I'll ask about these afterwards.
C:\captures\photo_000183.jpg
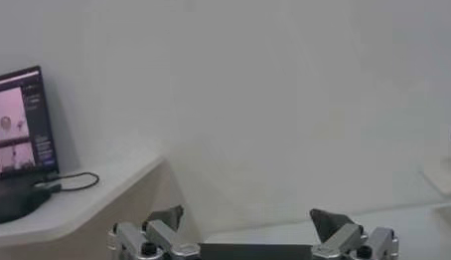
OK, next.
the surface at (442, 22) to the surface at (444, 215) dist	401mm
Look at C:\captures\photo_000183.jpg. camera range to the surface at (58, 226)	426mm
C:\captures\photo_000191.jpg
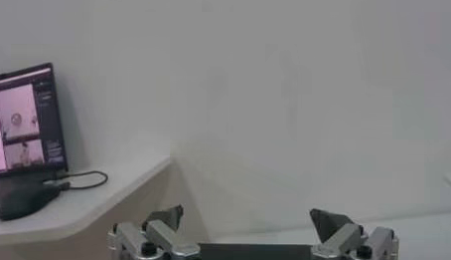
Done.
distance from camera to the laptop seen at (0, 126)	794mm
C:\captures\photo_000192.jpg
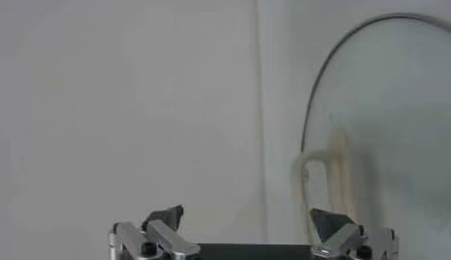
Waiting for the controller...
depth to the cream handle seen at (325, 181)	355mm
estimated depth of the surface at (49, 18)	548mm
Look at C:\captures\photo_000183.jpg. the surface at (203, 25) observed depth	687mm
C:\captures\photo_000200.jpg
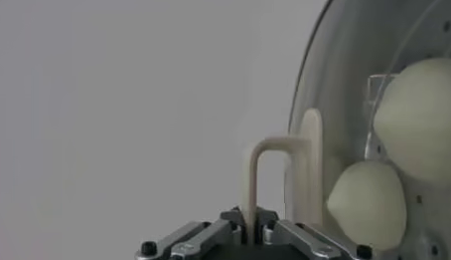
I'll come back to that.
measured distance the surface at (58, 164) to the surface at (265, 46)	369mm
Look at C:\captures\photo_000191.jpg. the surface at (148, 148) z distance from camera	755mm
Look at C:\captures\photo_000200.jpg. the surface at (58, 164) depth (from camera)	508mm
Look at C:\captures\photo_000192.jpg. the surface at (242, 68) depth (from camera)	579mm
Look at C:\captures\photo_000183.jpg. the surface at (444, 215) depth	359mm
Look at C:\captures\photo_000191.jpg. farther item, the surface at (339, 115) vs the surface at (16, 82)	the surface at (16, 82)
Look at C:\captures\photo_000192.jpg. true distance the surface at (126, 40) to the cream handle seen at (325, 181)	403mm
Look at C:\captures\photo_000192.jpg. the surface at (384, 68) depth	249mm
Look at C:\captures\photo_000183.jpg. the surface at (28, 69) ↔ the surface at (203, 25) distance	421mm
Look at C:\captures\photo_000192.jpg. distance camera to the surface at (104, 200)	563mm
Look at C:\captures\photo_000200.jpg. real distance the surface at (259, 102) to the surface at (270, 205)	163mm
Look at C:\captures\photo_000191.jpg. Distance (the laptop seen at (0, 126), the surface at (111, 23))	372mm
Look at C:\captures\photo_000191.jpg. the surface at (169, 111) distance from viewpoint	729mm
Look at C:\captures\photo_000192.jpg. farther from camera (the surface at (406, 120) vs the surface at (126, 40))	the surface at (126, 40)
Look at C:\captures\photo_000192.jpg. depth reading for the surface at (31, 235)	554mm
